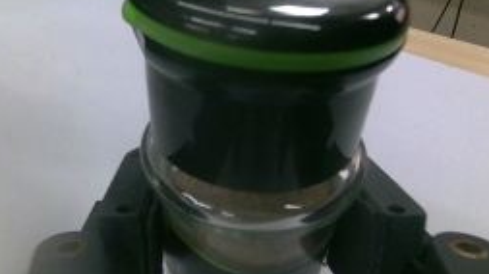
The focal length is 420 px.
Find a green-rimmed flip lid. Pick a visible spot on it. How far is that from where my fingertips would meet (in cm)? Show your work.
Where the fingertips would meet: pixel (237, 176), depth ≈ 11.2 cm
Green-rimmed flip lid: pixel (269, 8), depth ≈ 4.2 cm
Forward = object depth - fingertip depth = 4.2 - 11.2 = -7.0 cm
Right of the fingertips ≈ -0.2 cm
Down from the fingertips ≈ -2.1 cm
Total distance = √(forward² + right² + down²) = √((-7.0)² + (-0.2)² + (-2.1)²) = 7.3 cm
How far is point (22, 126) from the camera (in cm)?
21.5
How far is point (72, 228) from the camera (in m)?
0.162
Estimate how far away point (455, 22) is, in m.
1.183
